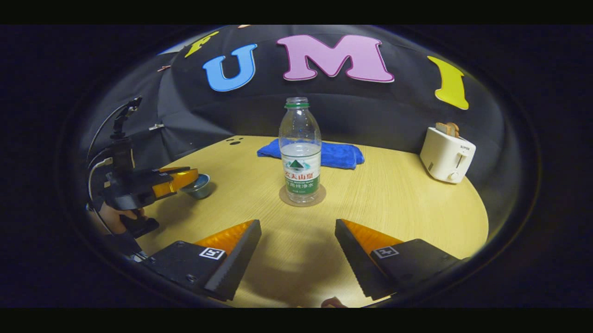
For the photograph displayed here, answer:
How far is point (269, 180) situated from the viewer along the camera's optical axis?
1.199 ft

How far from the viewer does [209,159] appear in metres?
0.502

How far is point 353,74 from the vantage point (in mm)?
363

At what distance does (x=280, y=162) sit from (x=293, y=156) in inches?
9.50

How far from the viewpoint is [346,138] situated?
575mm

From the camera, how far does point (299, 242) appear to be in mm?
201

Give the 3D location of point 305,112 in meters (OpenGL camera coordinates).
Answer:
(0.012, 0.093, -0.194)

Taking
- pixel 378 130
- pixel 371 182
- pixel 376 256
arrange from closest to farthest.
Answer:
pixel 376 256 → pixel 371 182 → pixel 378 130

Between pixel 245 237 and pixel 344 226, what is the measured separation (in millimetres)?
93

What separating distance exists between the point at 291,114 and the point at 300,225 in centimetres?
19.9

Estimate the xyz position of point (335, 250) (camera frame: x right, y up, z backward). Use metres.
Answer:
(0.055, -0.133, -0.181)

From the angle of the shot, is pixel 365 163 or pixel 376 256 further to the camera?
pixel 365 163

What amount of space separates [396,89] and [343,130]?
289 millimetres

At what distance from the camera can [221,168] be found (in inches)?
17.12

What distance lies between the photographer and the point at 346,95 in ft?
1.436

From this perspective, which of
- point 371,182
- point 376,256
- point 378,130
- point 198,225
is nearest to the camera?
point 376,256

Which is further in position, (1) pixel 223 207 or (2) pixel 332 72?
(2) pixel 332 72

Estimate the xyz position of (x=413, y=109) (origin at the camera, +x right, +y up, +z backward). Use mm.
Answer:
(415, 246, -360)

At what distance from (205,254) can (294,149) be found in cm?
18.5

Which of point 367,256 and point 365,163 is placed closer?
point 367,256

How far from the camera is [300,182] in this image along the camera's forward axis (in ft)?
0.819

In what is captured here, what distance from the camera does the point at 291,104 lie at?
7.32 inches
